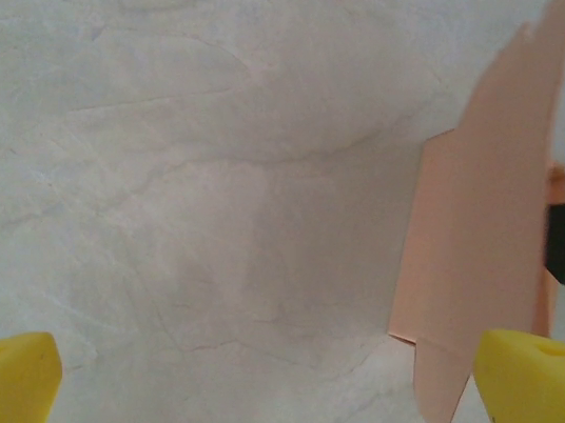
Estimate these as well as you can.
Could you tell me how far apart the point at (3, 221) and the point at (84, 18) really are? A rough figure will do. approx. 13 centimetres
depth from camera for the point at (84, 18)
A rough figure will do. approx. 25 centimetres
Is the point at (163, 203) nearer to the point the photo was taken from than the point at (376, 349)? yep
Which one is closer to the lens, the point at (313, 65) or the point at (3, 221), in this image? the point at (3, 221)
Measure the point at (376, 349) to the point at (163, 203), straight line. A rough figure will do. approx. 18 centimetres
